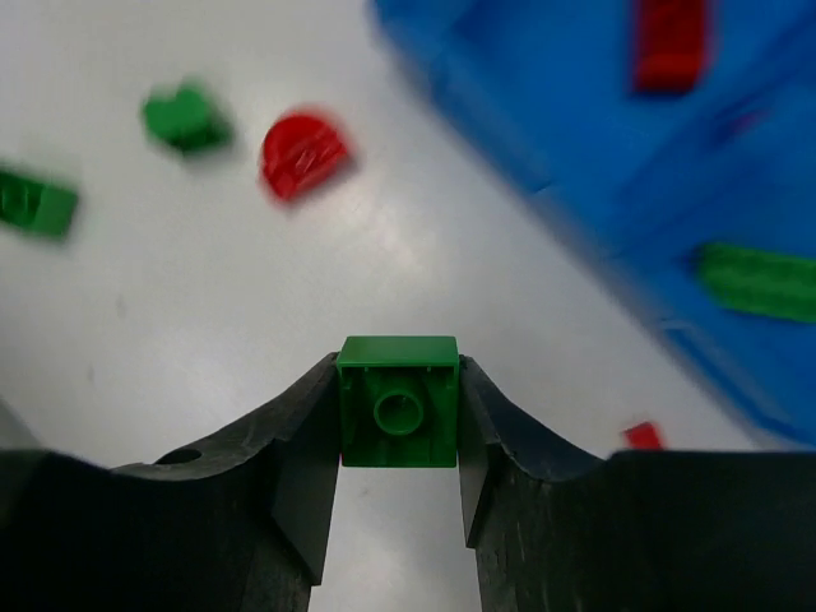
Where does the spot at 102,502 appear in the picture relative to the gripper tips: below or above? In the picture, the spot at 102,502 is below the gripper tips.
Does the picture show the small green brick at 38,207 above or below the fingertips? In the picture, the small green brick at 38,207 is above the fingertips.
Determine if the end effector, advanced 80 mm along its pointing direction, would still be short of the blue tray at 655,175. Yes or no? Yes.
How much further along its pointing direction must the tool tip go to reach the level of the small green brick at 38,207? 117 mm.
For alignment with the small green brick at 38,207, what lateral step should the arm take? It's 190 mm left.
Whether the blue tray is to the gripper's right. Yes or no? Yes.
